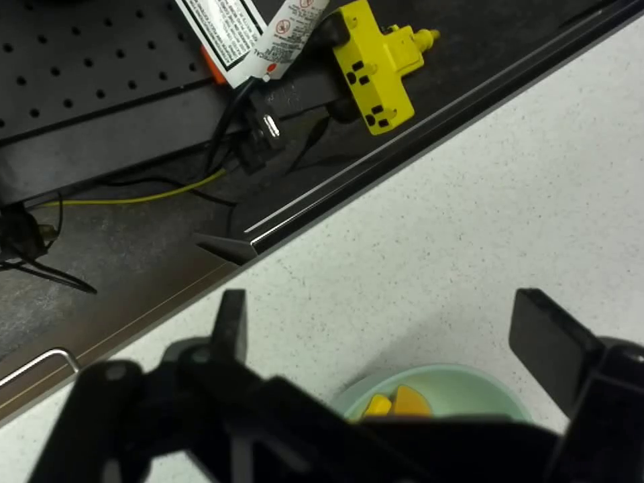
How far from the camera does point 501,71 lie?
1.597 feet

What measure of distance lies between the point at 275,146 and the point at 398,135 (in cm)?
13.0

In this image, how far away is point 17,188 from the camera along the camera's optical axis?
14.91 inches

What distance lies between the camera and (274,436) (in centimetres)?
8.4

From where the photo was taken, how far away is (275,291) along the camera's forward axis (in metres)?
0.378

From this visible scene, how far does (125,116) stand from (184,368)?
1.146ft

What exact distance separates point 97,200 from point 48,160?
884mm

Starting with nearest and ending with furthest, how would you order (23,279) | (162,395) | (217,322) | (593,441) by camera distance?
(593,441), (162,395), (217,322), (23,279)

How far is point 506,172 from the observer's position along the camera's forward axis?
0.445 metres

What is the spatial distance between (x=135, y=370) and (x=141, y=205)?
123.1cm

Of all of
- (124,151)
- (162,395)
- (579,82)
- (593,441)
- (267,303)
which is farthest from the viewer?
(579,82)

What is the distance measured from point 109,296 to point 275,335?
39.30 inches

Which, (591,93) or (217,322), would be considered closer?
(217,322)

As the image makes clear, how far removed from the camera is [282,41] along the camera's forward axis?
1.034 feet

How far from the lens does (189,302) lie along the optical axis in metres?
0.368

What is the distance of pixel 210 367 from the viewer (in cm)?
10.9

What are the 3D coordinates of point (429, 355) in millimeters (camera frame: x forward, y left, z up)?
(421, -89, -95)

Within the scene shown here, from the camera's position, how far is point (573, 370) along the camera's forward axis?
13.2 centimetres

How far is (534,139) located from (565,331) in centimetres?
36.0

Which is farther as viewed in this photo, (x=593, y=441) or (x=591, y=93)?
(x=591, y=93)

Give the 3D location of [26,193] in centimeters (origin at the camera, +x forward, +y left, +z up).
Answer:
(38.2, 24.0, 3.9)

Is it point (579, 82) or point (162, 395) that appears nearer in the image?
point (162, 395)

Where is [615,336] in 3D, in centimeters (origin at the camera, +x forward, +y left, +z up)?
(48.3, -27.2, -8.9)
